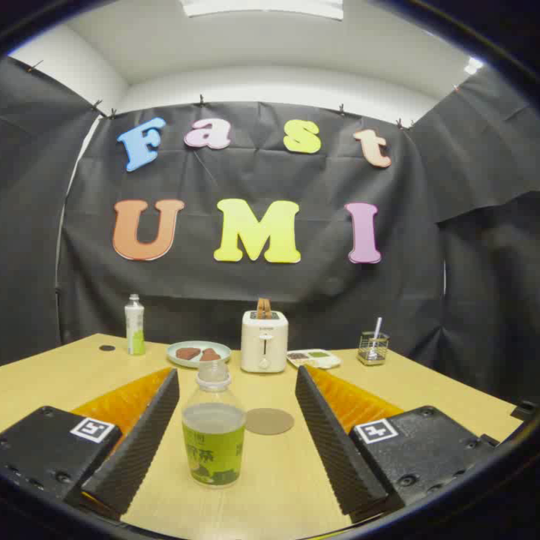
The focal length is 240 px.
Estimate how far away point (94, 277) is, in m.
0.833
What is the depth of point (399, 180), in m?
0.885
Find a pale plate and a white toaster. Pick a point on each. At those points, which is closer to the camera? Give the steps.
Pale plate: at (177, 353), depth ~ 66.7 cm
White toaster: at (264, 340), depth ~ 58.3 cm
Comparison: 58.3 < 66.7
Closer: white toaster
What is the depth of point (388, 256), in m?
0.885
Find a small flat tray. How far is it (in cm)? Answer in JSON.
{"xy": [314, 358], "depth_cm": 64.9}
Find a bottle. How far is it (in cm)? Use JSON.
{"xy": [213, 427], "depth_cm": 15.8}
